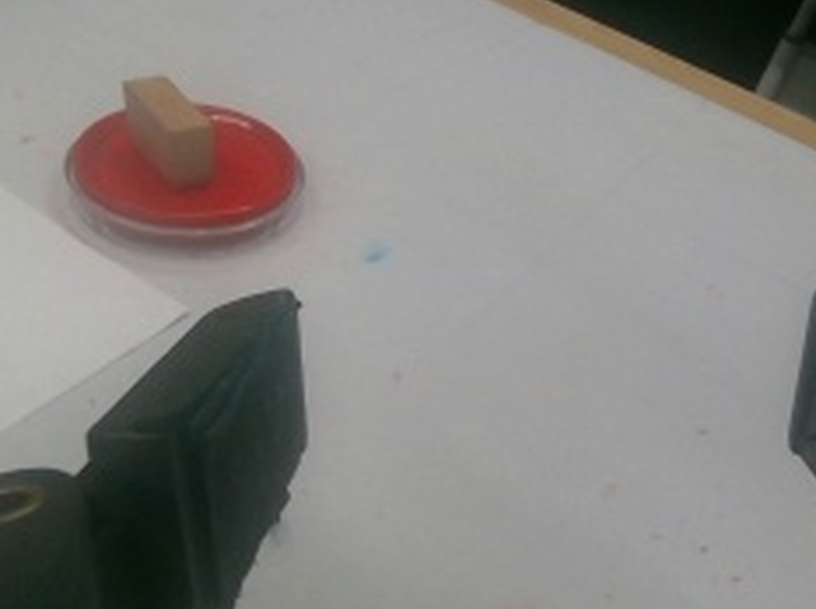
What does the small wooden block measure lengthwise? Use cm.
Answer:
Around 4.1 cm.
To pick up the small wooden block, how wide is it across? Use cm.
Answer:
Around 2.4 cm.
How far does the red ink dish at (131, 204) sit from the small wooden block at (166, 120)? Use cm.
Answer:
Around 3.0 cm.
